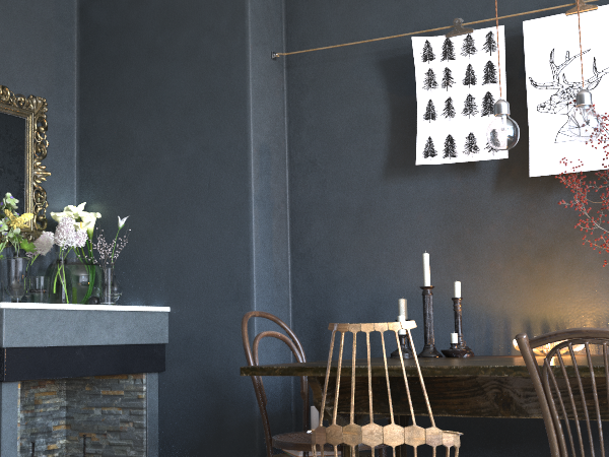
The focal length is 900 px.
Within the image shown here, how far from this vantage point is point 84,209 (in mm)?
4581

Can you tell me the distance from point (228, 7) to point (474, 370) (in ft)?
7.88

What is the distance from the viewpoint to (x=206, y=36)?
168 inches

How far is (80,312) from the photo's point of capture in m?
3.75

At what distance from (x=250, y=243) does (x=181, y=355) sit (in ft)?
2.10

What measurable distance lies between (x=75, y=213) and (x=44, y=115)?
1.68 ft

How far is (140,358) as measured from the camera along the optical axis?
4.07 meters

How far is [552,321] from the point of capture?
362 cm

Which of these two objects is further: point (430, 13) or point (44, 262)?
point (44, 262)

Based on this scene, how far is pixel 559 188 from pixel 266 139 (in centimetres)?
134

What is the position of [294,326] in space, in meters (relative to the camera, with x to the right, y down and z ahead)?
(-0.05, 0.46, 4.22)

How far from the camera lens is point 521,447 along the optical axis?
3.64 meters

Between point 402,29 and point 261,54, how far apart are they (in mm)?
663

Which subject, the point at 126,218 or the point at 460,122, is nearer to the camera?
the point at 460,122

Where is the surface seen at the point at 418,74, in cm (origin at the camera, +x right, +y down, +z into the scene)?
(49, -66, 390)

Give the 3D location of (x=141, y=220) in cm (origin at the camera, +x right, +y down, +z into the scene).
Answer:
(-80, -4, 438)

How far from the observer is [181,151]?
4288 mm

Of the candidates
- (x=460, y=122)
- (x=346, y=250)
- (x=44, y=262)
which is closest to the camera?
(x=460, y=122)

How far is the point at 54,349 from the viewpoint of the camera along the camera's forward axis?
3627 millimetres

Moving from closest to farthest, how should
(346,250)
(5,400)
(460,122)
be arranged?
(5,400) → (460,122) → (346,250)

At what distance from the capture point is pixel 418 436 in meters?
2.45

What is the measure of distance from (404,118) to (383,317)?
2.92ft

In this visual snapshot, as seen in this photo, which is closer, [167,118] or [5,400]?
[5,400]
